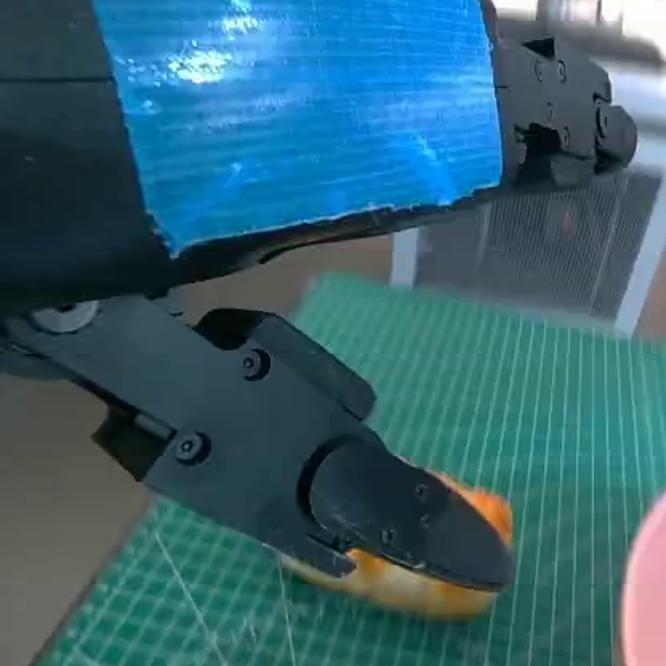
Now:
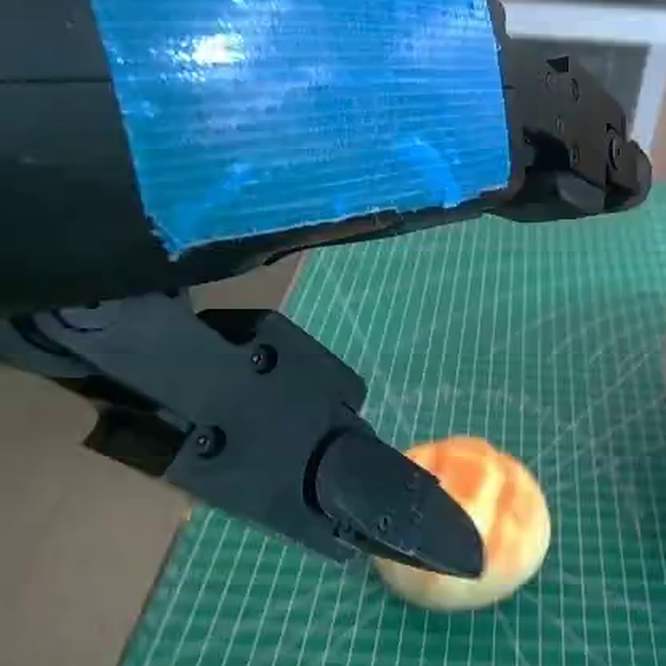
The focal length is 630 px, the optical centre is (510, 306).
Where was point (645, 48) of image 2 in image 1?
[662, 173]
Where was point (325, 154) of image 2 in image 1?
on the gripper
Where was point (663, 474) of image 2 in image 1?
out of view
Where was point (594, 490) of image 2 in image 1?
out of view
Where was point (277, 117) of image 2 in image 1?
on the gripper
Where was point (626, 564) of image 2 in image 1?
out of view
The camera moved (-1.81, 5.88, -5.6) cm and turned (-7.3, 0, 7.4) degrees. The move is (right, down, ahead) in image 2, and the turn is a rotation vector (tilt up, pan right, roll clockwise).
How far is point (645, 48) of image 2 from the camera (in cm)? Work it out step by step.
Match in image 1: (662, 173)
Lens distortion: small
Corrected for the turn = (662, 173) rotated by (7.3, 0, -7.4) degrees = (643, 67)
Parallax in y = 67 - 48 = 19 px
Pixels from centre = 67 - 306 = -239 px
Depth = (focal length × move down - pixels from centre × move ahead) / parallax = (630 × 5.88 - (-239) × (-5.6)) / 19 = (3704.4 - 1338.4) / 19 = 2366 / 19 = 124.5 cm
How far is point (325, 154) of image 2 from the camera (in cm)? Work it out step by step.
Match in image 1: it moves with the camera, so can't triangulate
Depth by eye ≈ 6.5 cm
